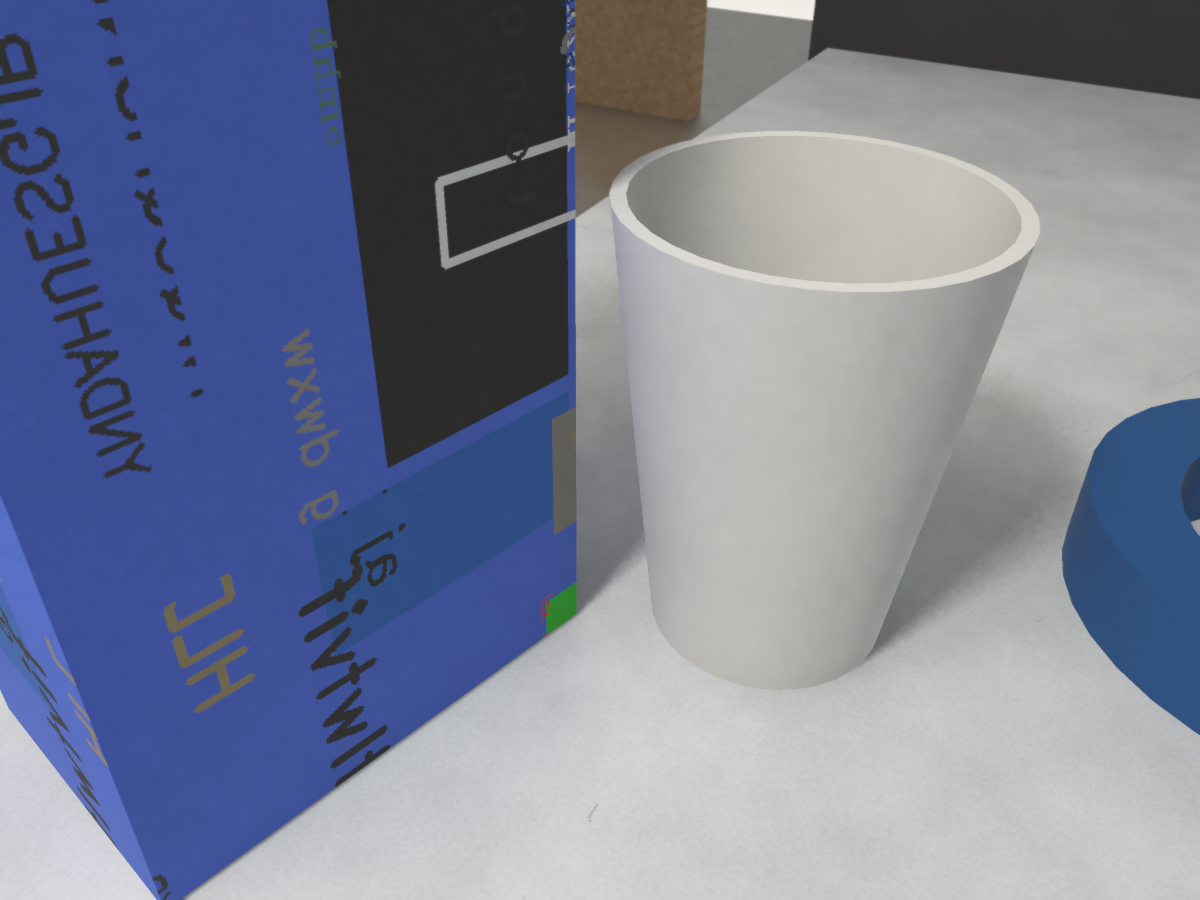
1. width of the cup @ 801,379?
64 mm wide.
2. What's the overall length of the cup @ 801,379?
Roughly 112 mm at its longest.
